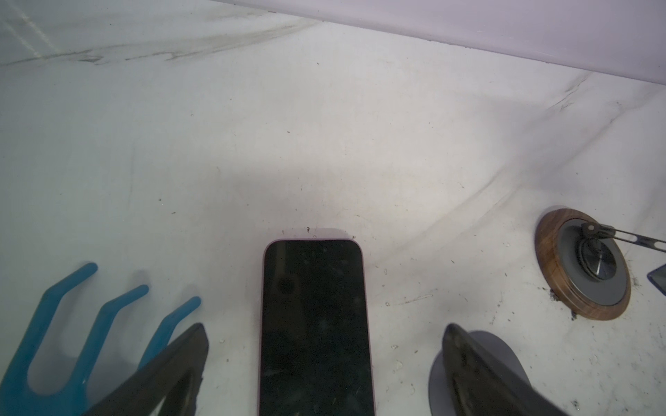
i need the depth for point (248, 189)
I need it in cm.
18.2

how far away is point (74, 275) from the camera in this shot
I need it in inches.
5.4

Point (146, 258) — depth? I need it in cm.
15.5

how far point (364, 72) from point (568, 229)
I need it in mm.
238

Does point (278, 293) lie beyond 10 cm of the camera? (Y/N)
Y

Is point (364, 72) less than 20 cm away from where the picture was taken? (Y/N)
N

